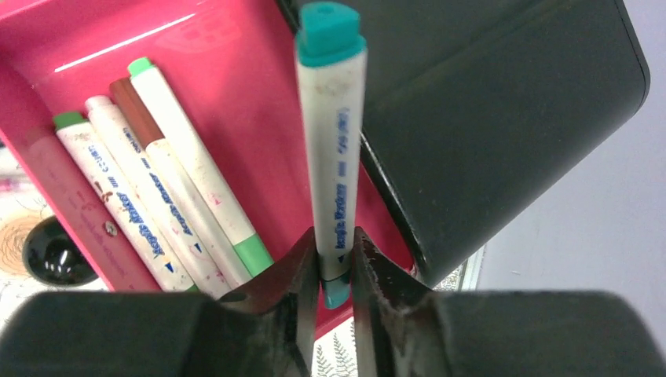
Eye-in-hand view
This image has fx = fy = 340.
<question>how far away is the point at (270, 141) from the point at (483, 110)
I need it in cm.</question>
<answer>about 10.1 centimetres</answer>
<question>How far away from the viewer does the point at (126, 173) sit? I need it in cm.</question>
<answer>about 15.5 centimetres</answer>
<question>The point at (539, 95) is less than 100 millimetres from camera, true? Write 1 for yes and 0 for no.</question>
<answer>0</answer>
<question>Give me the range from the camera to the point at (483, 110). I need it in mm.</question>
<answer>about 149 millimetres</answer>
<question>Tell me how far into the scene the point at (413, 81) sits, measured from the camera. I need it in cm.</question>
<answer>about 13.6 centimetres</answer>
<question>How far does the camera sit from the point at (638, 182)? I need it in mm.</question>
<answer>about 304 millimetres</answer>
